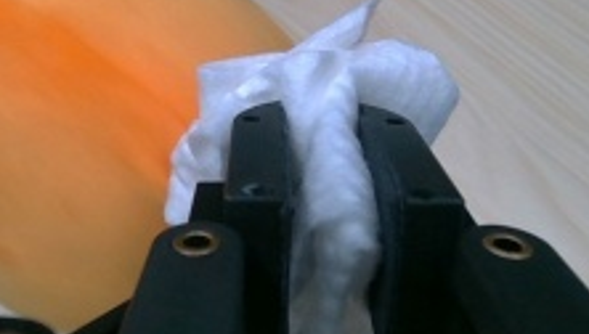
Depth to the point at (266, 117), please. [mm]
92 millimeters
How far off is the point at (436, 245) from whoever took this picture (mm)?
74 millimeters
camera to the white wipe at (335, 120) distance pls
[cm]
9.4 centimeters
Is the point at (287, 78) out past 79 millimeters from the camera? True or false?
True
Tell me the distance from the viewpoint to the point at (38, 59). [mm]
106 millimeters
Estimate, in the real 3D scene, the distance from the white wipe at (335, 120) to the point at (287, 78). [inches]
0.6 inches
